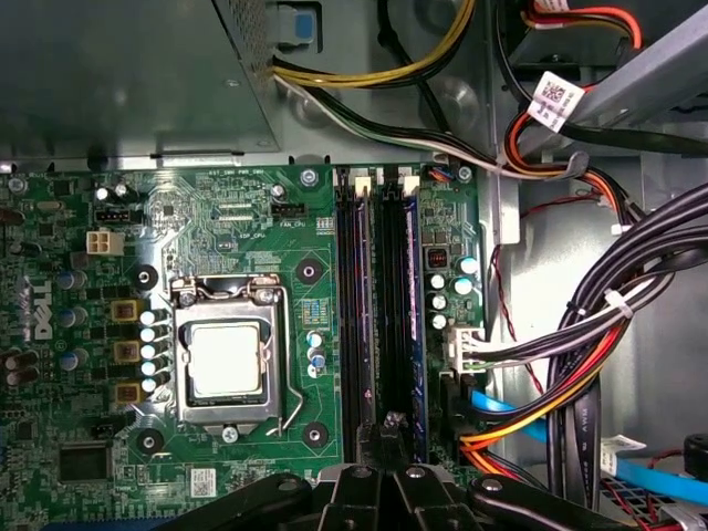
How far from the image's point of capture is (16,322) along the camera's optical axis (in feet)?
0.65

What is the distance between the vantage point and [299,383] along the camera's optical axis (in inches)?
7.93

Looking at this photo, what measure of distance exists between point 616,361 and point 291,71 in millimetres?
214

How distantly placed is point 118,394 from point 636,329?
10.03 inches

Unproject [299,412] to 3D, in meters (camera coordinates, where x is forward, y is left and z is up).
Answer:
(0.199, 0.025, -0.064)

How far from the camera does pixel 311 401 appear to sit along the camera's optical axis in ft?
0.66

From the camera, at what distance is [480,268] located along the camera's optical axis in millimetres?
214

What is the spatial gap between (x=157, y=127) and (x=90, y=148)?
4.6 centimetres

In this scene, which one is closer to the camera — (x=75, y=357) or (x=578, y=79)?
(x=75, y=357)

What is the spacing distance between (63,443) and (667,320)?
11.91 inches

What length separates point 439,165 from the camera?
0.675ft

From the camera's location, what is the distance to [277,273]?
202 mm

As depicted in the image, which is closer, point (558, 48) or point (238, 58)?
point (238, 58)

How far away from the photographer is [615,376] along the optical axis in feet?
0.74

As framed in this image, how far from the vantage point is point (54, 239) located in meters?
0.20

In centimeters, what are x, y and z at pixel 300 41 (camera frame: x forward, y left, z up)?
(21.5, 2.7, 11.3)

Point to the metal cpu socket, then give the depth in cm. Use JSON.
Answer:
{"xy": [227, 358], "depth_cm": 19.5}
